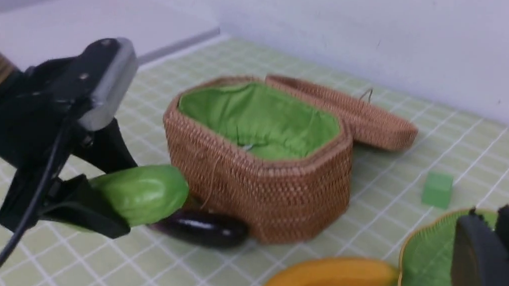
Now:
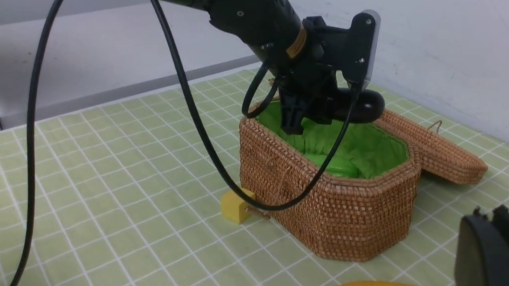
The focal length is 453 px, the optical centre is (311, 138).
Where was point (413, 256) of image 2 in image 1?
[355, 227]
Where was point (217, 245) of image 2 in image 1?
[155, 248]
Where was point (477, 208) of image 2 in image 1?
[413, 171]
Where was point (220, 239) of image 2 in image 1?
[158, 241]
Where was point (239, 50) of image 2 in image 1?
[160, 39]
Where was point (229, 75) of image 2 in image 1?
[152, 67]
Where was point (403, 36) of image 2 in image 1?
[326, 8]
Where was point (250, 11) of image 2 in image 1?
moved
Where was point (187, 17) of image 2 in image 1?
[100, 11]
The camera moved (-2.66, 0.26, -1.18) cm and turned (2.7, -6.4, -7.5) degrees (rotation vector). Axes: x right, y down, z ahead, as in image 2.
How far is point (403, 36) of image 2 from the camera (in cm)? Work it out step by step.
In image 1: (326, 8)
Lens distortion: small
With the camera's turn undone = (326, 8) rotated by (-2.7, 6.4, 7.5) degrees = (392, 36)
Shift in x = 392 - 403 = -11 px
Pixels from centre = 392 - 311 = 81 px
Depth = (focal length · move right - pixels from centre · move ahead) / shift = (453 · (-2.66) - 81 · (-1.18)) / (-11) = (-1204.98 - (-95.58)) / (-11) = -1109.4 / (-11) = 100.9 cm
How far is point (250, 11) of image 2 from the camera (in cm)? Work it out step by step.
In image 1: it moved, so can't triangulate
Depth ≈ 38.0 cm
